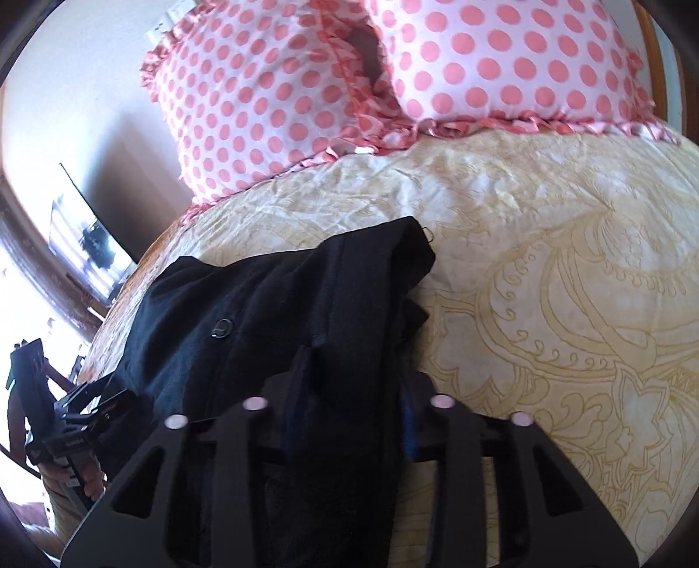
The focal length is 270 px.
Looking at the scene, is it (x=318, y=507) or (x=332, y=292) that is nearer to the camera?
(x=318, y=507)

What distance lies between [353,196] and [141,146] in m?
0.777

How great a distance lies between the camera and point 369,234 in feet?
0.484

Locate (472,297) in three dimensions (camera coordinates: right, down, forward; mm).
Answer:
(68, 7, 136)

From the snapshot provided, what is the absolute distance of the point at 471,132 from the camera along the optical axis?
264mm

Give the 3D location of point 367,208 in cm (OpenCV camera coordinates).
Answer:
(1.7, -7.0, 23.9)

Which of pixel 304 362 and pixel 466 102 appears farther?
pixel 466 102

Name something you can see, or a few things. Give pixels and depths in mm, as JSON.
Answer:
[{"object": "pants", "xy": [271, 315], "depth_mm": 145}, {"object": "button", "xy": [222, 328], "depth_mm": 154}]

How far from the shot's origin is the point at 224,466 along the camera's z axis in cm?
4.8

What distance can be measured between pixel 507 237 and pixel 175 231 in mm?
654

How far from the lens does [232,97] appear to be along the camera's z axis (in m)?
0.336

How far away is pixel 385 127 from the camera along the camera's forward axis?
0.318m

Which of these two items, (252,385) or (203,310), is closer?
(252,385)

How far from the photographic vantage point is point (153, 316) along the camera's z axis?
20.8cm

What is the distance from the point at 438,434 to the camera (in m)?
0.065

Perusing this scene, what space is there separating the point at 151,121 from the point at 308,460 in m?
0.846

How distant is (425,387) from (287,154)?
15.57 inches

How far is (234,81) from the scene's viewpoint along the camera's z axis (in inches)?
12.59
